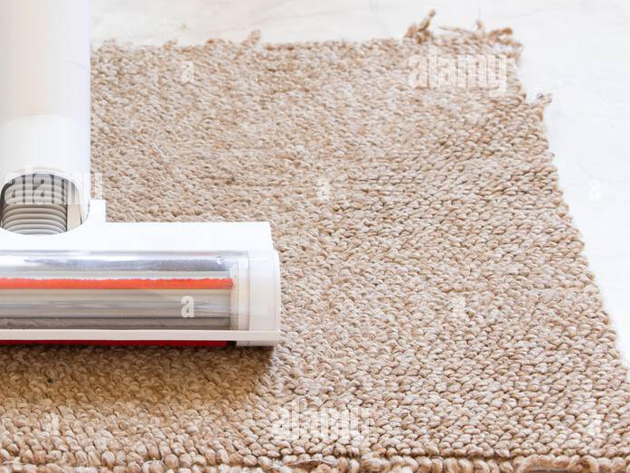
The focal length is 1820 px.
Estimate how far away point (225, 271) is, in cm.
92.9
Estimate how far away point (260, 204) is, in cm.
105.0
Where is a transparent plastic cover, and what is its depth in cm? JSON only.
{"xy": [33, 289], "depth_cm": 92.4}
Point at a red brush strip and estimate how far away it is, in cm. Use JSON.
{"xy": [42, 285], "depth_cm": 92.4}
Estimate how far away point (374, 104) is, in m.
1.118
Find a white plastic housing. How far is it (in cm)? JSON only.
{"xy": [75, 303], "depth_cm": 92.5}
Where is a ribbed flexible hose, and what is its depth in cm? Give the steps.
Location: (34, 206)
Edges: (1, 210), (68, 203)
Apparent size = sqrt((68 - 1)^2 + (210 - 203)^2) = 67 px
Physical size: about 3.6 cm
Distance from the camera = focal length * physical size / apparent size = 1820 * 3.6 / 67 = 97.8 cm
